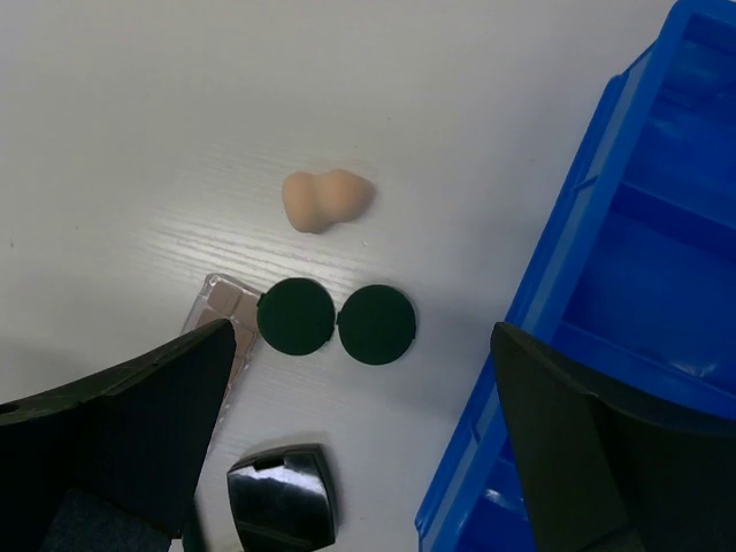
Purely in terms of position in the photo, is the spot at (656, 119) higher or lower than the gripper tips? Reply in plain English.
In the photo, the spot at (656, 119) appears higher than the gripper tips.
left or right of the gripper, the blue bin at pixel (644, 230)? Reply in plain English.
Confirmed: right.
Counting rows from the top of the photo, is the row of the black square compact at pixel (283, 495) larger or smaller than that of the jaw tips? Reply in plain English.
The row number is larger for the black square compact at pixel (283, 495).
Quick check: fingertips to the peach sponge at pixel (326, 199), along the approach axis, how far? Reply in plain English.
Roughly 139 millimeters ahead of the tips.
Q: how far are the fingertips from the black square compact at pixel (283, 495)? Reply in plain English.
The black square compact at pixel (283, 495) is 203 millimeters away.
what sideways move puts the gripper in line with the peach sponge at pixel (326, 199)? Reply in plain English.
I'd say 28 millimeters to the left.
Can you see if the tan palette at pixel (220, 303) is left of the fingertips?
Yes.
